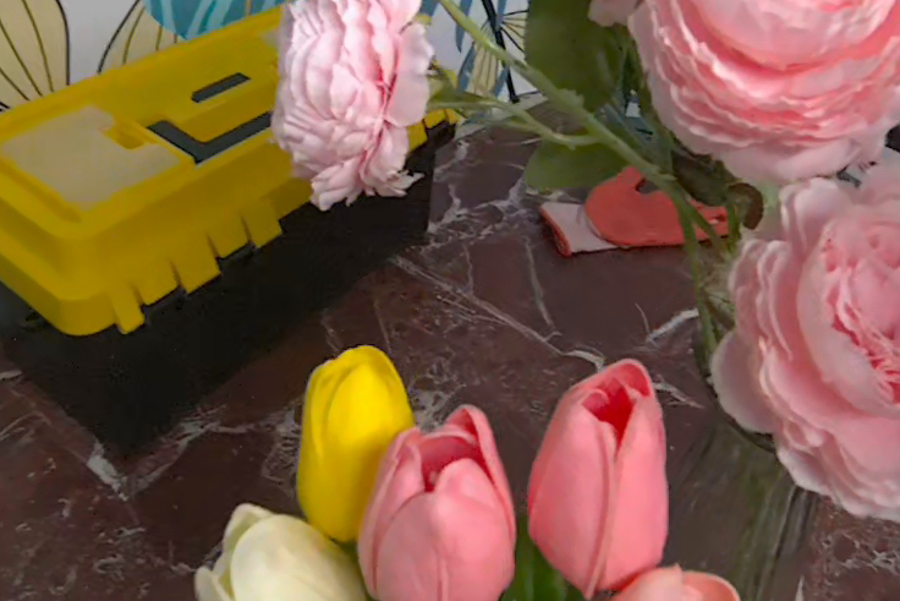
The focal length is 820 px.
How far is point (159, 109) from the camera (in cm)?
56.4
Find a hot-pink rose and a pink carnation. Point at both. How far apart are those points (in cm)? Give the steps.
Hot-pink rose: pixel (879, 279), depth ≈ 18.7 cm
Pink carnation: pixel (357, 49), depth ≈ 24.1 cm
Difference across the image ≈ 14.2 cm
Depth difference = 24.1 − 18.7 = 5.4 cm
Distance = √(difference across the image² + depth difference²) = √(14.2² + 5.4²) = 15.2 cm
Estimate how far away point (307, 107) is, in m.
0.25
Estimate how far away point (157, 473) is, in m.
0.56
